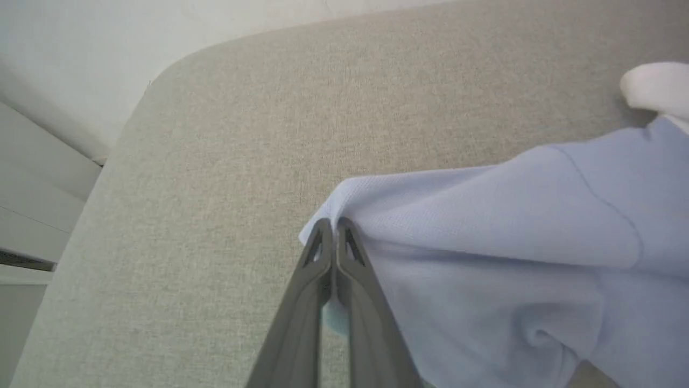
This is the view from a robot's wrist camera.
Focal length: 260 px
Prompt: Need to know how much deeper the spot at (288, 81) is than the spot at (102, 313). Measure in centimeters.
Response: Just about 7.8 centimetres.

Prompt: Report the depth difference of the spot at (360, 46) with respect to the garment at (511, 237). Measure in centimeters.
Response: Depth difference is 15.0 centimetres.

Prompt: What is the distance between the camera and the spot at (494, 137)? Measure in centimeters.
Response: It's 16.0 centimetres away.

Prompt: How much distance separates the camera from the spot at (598, 13)? Measure in centimeters.
Response: I'd say 21.7 centimetres.

